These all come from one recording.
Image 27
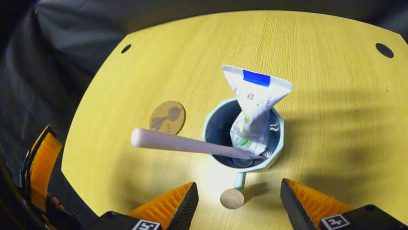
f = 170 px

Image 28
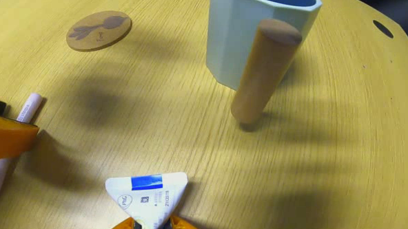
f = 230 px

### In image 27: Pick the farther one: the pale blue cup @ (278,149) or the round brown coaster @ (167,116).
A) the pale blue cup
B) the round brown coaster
B

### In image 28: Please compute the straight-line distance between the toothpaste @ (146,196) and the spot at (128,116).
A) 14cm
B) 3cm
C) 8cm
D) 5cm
C

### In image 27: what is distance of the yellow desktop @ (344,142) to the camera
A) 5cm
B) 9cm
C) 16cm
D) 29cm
C

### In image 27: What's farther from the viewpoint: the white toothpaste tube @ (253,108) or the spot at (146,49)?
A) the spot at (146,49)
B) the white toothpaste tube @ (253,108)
A

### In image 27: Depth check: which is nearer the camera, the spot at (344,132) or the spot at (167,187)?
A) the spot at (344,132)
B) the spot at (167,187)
A

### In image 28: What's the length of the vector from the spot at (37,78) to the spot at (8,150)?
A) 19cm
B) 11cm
B

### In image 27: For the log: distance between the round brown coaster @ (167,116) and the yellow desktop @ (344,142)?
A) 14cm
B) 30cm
B

